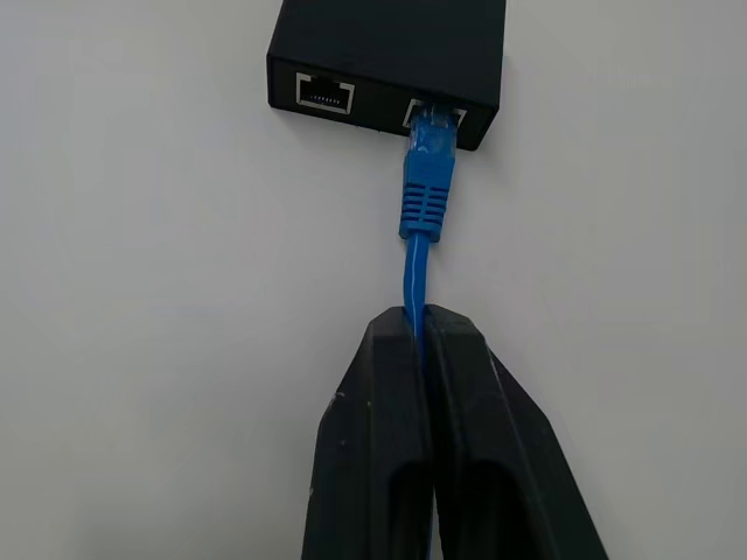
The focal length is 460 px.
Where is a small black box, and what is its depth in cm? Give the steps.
Pixel: (358, 63)
Edge pixels: (269, 75), (500, 75)
Span in pixels = 500 - 269 = 231 px
True span ≈ 5.6 cm
Depth = focal length · true span / span in pixels = 460 · 5.6 / 231 = 11.2 cm
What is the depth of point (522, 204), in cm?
12.7
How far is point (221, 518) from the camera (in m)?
0.093
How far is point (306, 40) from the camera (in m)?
0.106
